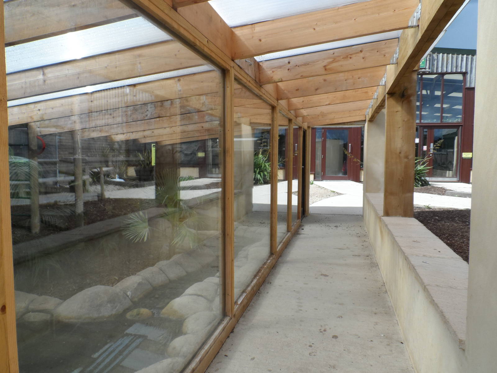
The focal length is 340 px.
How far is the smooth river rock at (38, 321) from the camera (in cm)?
291.7
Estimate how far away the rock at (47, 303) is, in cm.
308.6
